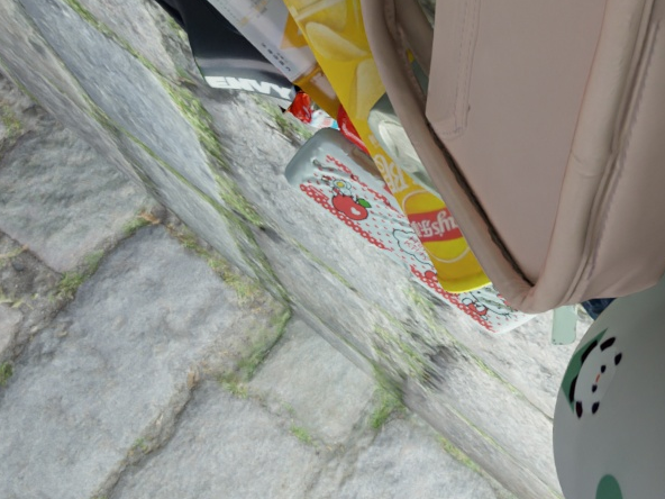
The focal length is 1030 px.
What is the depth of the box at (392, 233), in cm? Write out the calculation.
Opposite edges: (310, 106), (526, 321)
Actual span ≈ 20.4 cm
Apparent span = √((526 - 310)² + (321 - 106)²) = 305 px
Depth = focal length · actual span / apparent span = 1030 · 20.4 / 305 = 68.9 cm
